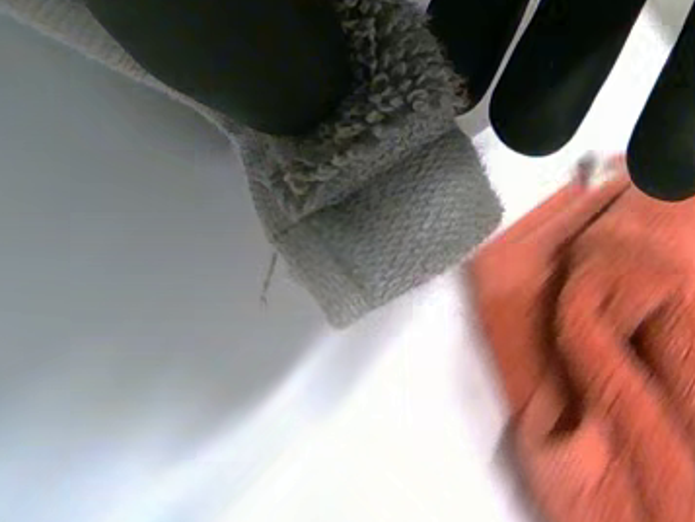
**Question:** Quick one: depth of the spot at pixel x=191, y=448? Use centimeters. Round it. Spell it out.
**Answer:** Eighteen centimetres.

**Question:** How much more depth does the spot at pixel x=310, y=406 have than the spot at pixel x=30, y=427? Use centimeters. Round it. Spell it out.
**Answer:** Four centimetres.

**Question:** Give me the direct distance from the spot at pixel x=454, y=503 to the spot at pixel x=452, y=316. Use centimeters. Round it. Spell it out.
**Answer:** Six centimetres.

**Question:** depth of the spot at pixel x=454, y=503
Use centimeters. Round it. Spell it out.
**Answer:** Twenty-three centimetres.

**Question:** Is the spot at pixel x=131, y=158 at less than 10 centimetres from the camera? Return a boolean.
**Answer:** False

